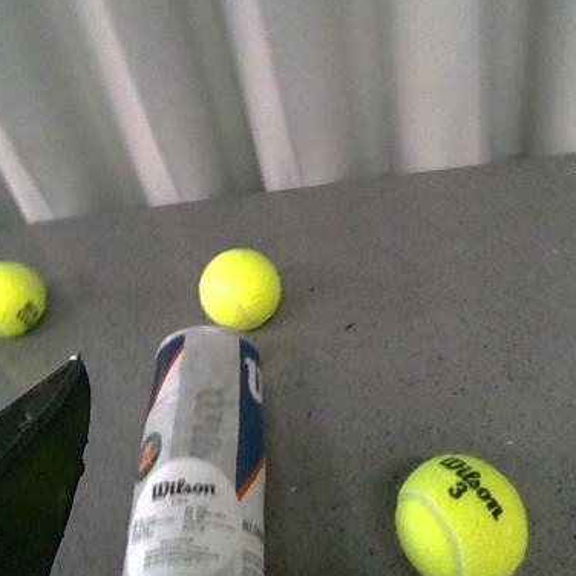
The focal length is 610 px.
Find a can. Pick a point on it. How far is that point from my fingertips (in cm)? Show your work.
Where the fingertips would meet: pixel (333, 381), depth ≈ 10.0 cm
Can: pixel (201, 469), depth ≈ 33.0 cm
Ahead = object depth - fingertip depth = 33.0 - 10.0 = 23.0 cm
Right of the fingertips ≈ -5.3 cm
Down from the fingertips ≈ 9.9 cm
Total distance = sqrt(ahead^2 + right^2 + down^2) = sqrt(23.0^2 + (-5.3)^2 + 9.9^2) = 25.6 cm
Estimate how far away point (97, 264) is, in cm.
64.1
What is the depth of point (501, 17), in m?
0.584
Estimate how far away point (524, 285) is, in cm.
50.4
